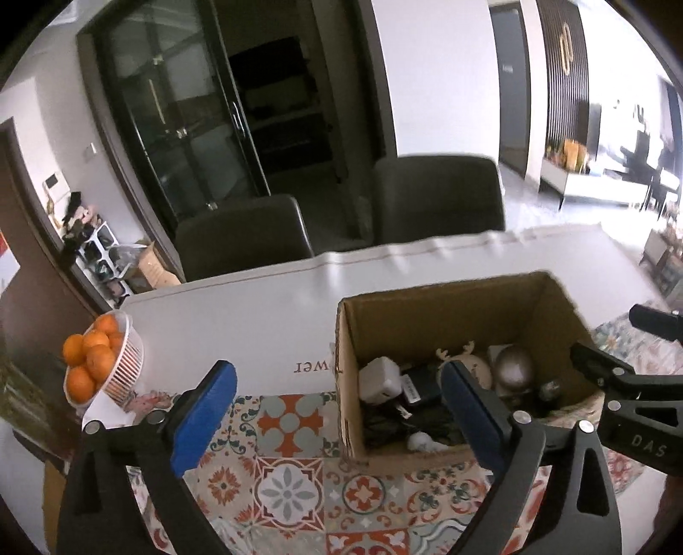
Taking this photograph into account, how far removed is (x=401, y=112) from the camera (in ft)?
3.242

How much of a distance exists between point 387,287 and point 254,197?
1241mm

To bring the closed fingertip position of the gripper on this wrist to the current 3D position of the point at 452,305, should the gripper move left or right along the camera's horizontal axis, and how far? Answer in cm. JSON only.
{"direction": "right", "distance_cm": 11.4}

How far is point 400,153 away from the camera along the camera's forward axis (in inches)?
44.78

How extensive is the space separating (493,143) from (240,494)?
1.644m

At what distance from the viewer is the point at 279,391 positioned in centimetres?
35.0

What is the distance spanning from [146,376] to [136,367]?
0.028 metres

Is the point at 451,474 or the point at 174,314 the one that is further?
the point at 174,314

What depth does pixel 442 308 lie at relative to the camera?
0.811ft

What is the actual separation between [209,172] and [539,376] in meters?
1.619

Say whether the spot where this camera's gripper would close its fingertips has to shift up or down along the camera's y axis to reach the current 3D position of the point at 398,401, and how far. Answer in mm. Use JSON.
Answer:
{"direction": "down", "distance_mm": 90}

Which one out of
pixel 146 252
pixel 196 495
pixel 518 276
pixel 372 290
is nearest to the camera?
pixel 518 276

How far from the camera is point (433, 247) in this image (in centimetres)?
50.1

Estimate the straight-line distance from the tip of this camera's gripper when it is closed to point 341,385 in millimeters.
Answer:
65

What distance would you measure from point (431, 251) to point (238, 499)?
53.4 cm

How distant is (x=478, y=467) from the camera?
223mm

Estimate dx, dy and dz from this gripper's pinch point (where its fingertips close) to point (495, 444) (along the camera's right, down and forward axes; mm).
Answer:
(50, 14, -69)

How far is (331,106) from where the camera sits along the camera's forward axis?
45.92 inches

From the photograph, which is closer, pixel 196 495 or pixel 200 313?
pixel 196 495

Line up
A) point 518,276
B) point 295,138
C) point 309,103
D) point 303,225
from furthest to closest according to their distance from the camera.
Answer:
point 295,138 > point 309,103 > point 303,225 > point 518,276

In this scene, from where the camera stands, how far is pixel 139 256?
1307 mm

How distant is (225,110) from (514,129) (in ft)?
10.476

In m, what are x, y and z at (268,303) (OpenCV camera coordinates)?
(-0.132, 0.024, 0.481)

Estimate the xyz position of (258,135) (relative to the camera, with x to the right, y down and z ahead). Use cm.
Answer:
(-90.2, -175.6, 249.8)

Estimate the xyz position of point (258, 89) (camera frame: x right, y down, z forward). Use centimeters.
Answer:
(-85.7, -214.4, 210.5)

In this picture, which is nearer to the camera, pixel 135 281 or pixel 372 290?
pixel 372 290

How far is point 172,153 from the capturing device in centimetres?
112.9
